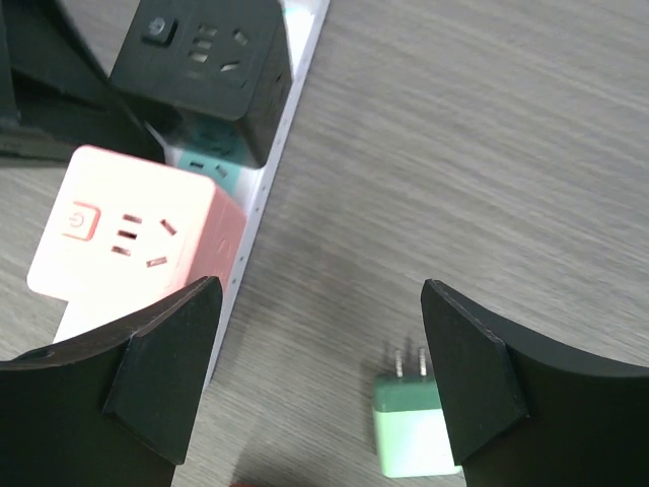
Query: After the wrist spins the camera half a turn around its viewing axis, where would the pink outlet at (x=138, y=227) be relative to the plug at (x=413, y=445): right or left?
Result: right
Query: Which has less clearance from the photo's top edge, the pink outlet at (x=138, y=227) or the plug at (x=413, y=445)?
Result: the pink outlet
Query: If a wiper moved rightward across the whole photo, which would it pass later, the pink outlet at (x=138, y=227) or the plug at (x=413, y=445)?
Result: the plug
